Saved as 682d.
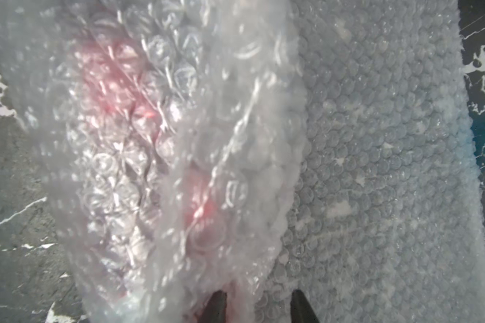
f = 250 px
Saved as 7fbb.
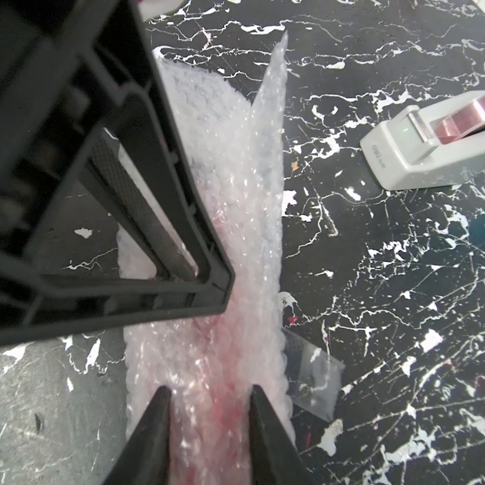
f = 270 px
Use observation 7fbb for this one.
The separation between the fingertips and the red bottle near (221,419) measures 0.9 centimeters.
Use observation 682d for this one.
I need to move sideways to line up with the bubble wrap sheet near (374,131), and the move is 8.0 centimeters to the right.
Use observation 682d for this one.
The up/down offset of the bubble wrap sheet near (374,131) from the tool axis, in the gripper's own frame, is 2.9 centimeters up.
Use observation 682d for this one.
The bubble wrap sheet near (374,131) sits 17.3 centimeters from the camera.
